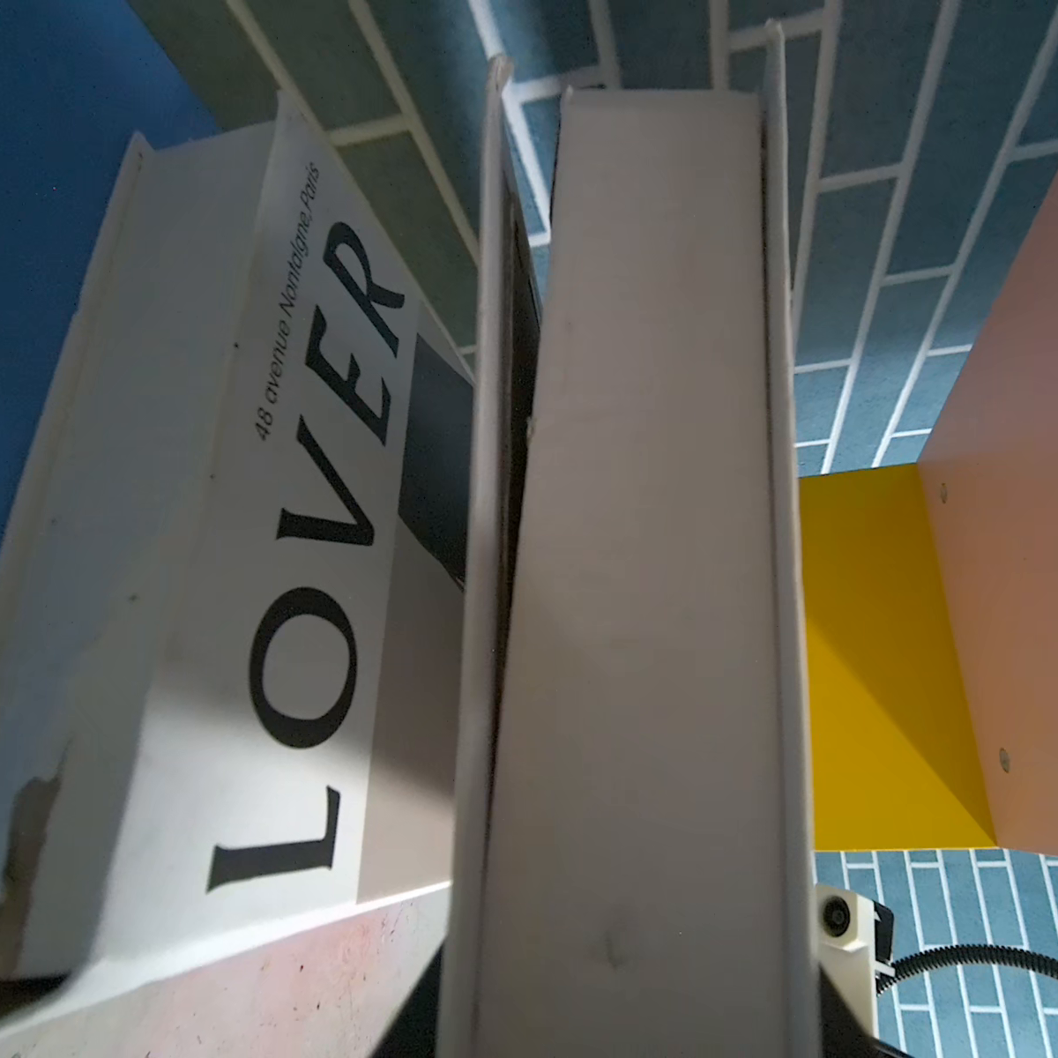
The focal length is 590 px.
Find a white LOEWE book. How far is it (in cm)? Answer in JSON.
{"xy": [189, 791], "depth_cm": 10.1}
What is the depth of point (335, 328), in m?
0.151
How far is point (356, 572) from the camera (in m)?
0.151
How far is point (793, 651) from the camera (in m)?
0.072
